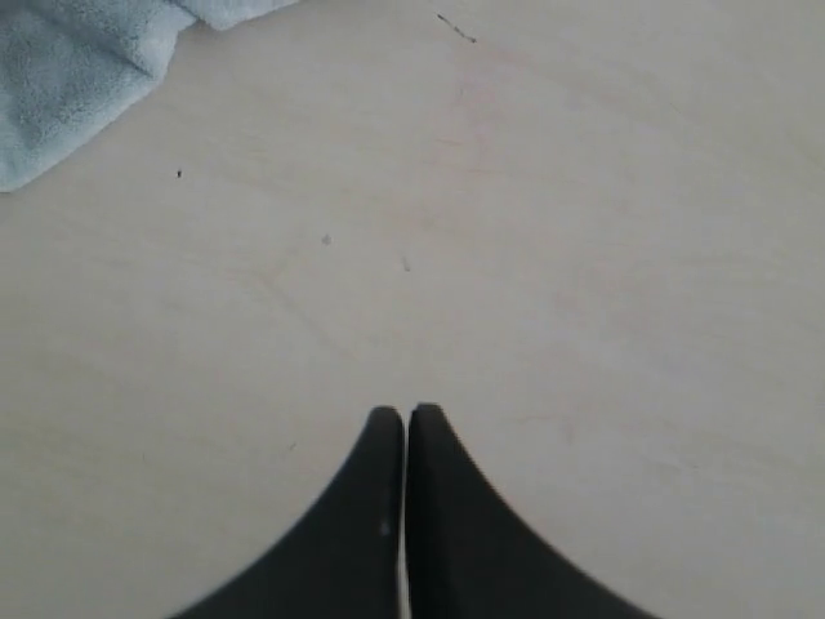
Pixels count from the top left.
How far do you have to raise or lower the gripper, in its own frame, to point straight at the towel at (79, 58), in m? You'd move 0.065 meters up.
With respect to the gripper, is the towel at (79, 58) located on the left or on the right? Hmm, left.
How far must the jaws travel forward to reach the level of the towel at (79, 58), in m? Around 0.218 meters to go.
